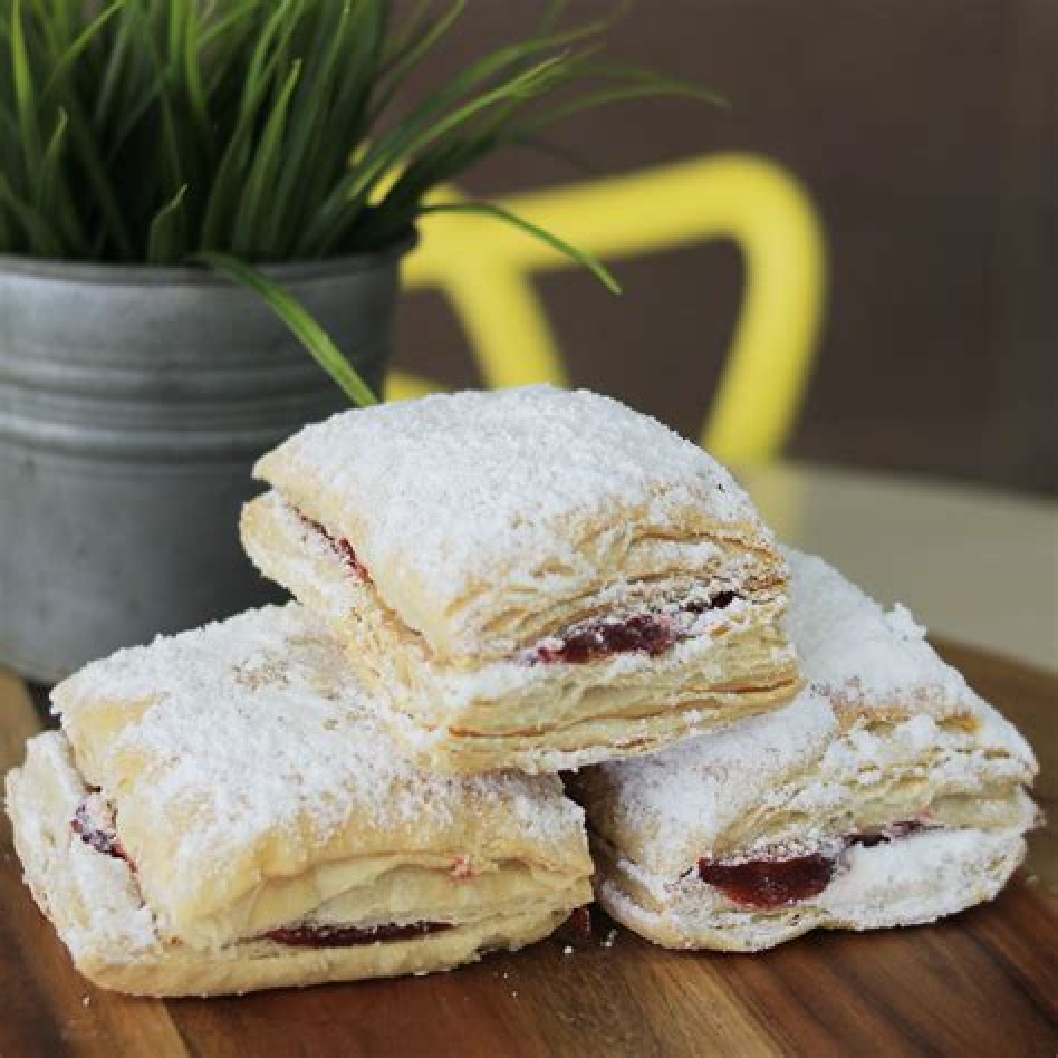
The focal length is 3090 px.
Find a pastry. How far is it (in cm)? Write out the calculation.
Pixel: (530, 574)
Endpoints: (257, 498), (789, 650)
Span in the image = sqrt((789 - 257)**2 + (650 - 498)**2) = 553 px
Physical span ~ 8.5 cm
Depth = focal length * physical span / span in the image = 3090 * 8.5 / 553 = 47.5 cm
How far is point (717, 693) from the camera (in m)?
0.479
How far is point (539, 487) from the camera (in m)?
0.474
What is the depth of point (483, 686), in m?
0.457
